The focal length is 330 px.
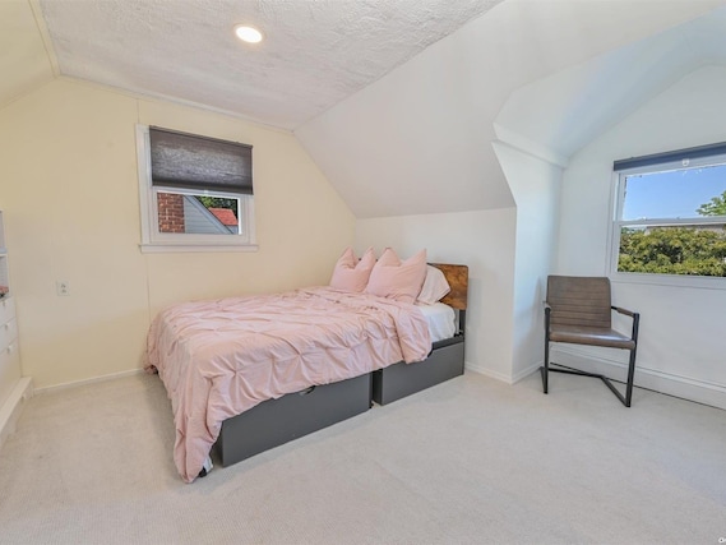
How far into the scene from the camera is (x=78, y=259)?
2531mm

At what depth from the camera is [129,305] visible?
275cm

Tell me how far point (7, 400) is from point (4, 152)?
167 centimetres

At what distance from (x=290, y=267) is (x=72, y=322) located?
1.91m

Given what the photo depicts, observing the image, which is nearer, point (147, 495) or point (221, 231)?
point (147, 495)

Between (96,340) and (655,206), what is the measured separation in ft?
15.5

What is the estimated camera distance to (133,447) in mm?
1858

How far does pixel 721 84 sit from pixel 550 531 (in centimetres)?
313

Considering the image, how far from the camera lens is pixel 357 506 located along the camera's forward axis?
1.49m

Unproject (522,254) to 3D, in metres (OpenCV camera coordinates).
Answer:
(1.36, -0.15, 2.85)

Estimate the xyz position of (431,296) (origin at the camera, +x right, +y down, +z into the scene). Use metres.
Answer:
(0.62, 0.22, 2.98)

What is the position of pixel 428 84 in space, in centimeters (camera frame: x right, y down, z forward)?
(44, -128, 227)

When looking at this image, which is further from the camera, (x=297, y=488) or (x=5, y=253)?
(x=5, y=253)

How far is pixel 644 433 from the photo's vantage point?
2.11m

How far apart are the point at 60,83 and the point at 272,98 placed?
1.52 m

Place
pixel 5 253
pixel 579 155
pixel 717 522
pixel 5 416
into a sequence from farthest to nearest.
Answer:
1. pixel 579 155
2. pixel 5 253
3. pixel 5 416
4. pixel 717 522

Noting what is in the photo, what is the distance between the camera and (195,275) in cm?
305

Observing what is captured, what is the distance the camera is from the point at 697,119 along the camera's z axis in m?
2.50

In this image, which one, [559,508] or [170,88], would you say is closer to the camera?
[559,508]

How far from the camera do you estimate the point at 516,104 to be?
2229mm

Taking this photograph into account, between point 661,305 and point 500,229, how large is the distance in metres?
1.39

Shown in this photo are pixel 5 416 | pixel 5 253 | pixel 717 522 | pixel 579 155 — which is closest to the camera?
pixel 717 522

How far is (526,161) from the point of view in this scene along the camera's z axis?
2.77 m
